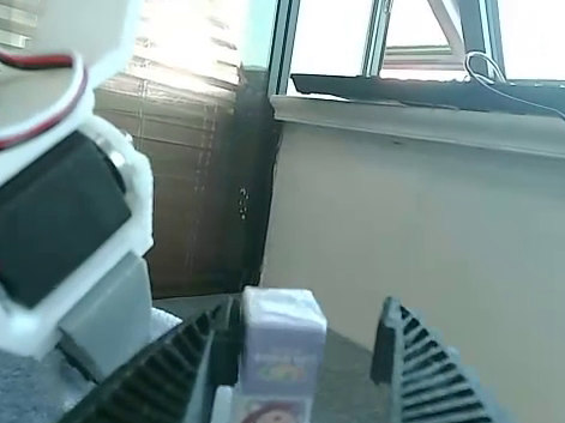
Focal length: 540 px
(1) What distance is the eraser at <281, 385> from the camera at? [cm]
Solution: About 12.0 cm from the camera.
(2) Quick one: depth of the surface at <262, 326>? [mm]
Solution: The depth is 115 mm.
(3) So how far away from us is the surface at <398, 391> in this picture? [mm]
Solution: Approximately 94 mm.
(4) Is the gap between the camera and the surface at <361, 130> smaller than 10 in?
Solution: no
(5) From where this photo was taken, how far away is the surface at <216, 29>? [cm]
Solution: I'd say 69.6 cm.
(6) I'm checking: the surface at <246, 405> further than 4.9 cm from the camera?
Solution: yes
